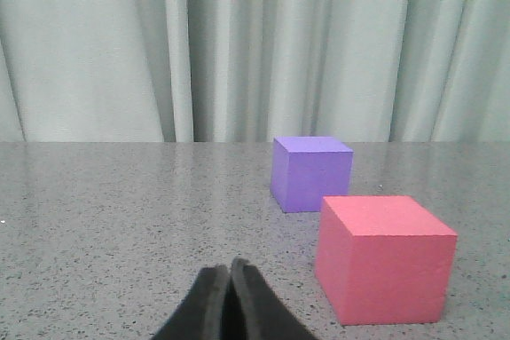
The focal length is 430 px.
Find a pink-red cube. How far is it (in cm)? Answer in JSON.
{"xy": [385, 253], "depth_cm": 24.2}
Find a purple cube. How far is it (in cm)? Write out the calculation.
Location: (310, 164)
Edge pixels: (271, 174), (349, 174)
Apparent span = 349 - 271 = 78 px
Physical span ≈ 7.9 cm
Distance = focal length * physical span / apparent span = 430 * 7.9 / 78 = 43.6 cm
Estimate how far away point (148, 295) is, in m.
0.281
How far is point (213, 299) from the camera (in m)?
0.093
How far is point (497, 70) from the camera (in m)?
0.698
